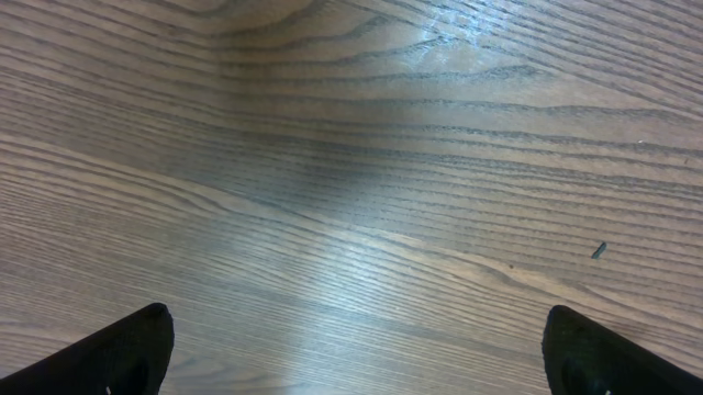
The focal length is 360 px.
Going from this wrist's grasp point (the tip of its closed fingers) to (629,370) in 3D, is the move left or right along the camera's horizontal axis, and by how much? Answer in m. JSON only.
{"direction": "right", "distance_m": 0.052}

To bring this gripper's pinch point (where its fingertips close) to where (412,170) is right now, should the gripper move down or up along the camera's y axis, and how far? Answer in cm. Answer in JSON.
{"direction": "up", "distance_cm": 5.1}

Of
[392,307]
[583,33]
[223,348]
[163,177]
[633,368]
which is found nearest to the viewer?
[633,368]

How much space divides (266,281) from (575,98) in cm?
22.6

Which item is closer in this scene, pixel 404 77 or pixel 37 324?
pixel 404 77

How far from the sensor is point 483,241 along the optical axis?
23.6 centimetres

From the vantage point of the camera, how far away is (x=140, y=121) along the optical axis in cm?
20.7

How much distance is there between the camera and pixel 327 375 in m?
0.298

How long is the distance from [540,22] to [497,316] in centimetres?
19.7

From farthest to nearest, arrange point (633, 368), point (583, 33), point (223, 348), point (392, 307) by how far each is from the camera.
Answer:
1. point (223, 348)
2. point (392, 307)
3. point (583, 33)
4. point (633, 368)

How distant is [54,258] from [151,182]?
0.345 feet

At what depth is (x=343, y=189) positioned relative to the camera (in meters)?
0.222

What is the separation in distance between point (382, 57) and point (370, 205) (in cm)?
8.8

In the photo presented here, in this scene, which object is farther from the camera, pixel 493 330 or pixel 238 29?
pixel 493 330

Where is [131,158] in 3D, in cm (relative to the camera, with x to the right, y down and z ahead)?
(-13.6, -2.5, 21.7)

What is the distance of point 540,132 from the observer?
7.97 inches

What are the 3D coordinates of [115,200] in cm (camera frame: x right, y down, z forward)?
(-15.5, 0.1, 23.1)

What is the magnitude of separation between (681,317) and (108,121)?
0.410m

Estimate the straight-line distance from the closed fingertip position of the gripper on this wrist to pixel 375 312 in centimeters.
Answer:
17.9

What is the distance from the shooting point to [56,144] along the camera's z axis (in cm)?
21.4

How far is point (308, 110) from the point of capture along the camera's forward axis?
0.660 feet

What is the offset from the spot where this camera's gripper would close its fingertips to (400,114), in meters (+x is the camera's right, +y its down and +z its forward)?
(0.027, -0.081, 0.106)

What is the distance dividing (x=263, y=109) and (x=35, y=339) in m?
0.281

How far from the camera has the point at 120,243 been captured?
0.245 metres

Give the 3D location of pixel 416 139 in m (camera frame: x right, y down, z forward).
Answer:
(0.037, -0.034, 0.207)

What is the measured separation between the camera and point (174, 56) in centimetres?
19.1

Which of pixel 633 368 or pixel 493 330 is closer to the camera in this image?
pixel 633 368
